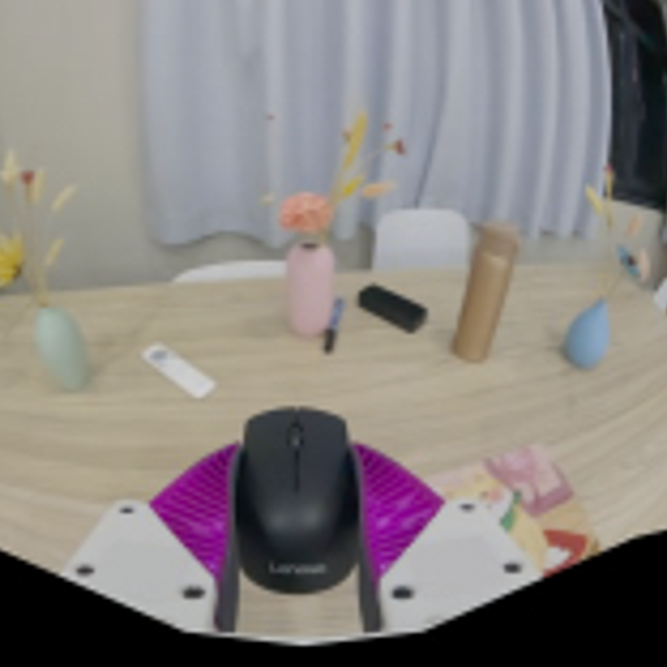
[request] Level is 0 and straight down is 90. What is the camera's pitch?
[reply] about 36 degrees
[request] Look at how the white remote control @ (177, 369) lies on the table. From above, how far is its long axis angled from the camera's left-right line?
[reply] about 34 degrees
